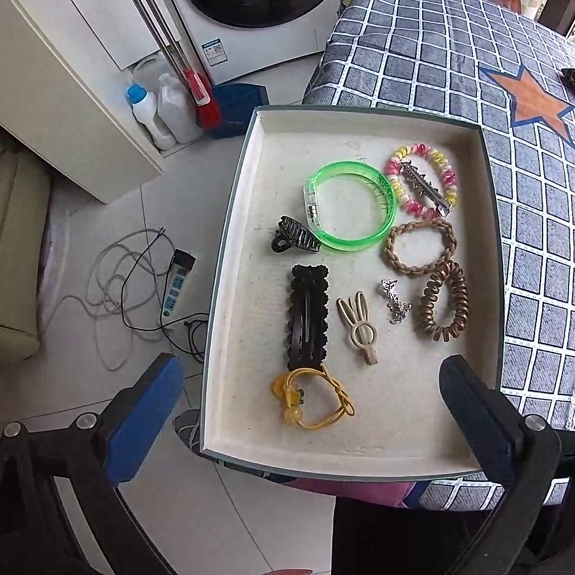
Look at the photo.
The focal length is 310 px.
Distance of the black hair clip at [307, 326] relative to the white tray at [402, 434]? 11.5 cm
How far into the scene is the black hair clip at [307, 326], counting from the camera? 22.9 cm
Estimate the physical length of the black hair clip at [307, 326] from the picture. 7.6 cm
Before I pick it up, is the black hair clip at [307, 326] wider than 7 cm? no
